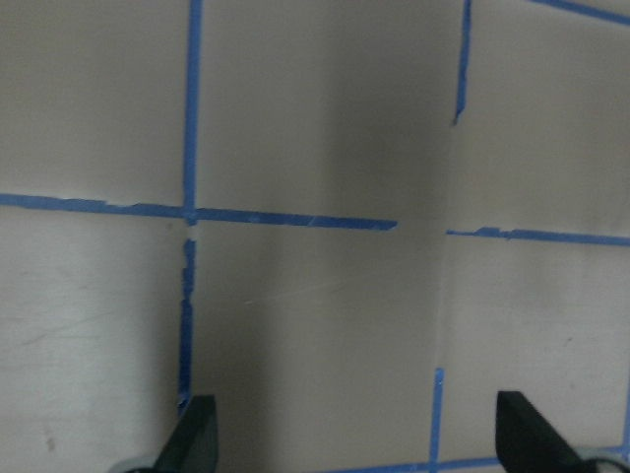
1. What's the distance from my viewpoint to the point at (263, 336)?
15.8 inches
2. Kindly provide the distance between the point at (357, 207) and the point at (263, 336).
5.6 inches
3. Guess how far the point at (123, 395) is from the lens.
14.8 inches
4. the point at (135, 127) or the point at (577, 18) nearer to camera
the point at (135, 127)
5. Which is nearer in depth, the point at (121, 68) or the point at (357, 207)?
the point at (121, 68)
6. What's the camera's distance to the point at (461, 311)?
17.8 inches
